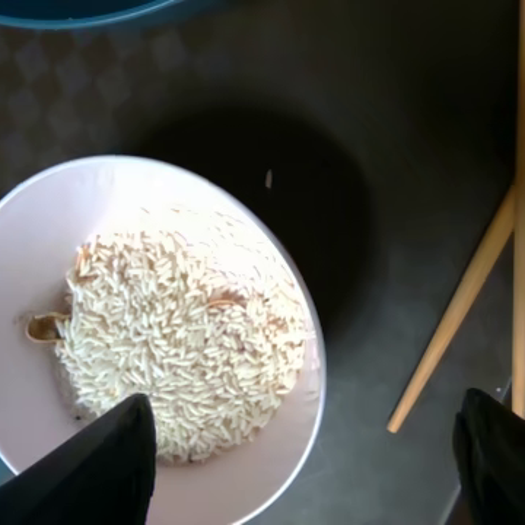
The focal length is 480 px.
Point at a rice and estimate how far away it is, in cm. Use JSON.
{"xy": [183, 333], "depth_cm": 17.1}
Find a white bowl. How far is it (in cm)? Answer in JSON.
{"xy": [57, 209], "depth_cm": 14.9}
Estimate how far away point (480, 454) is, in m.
0.074
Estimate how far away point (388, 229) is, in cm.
16.4
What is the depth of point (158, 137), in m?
0.175
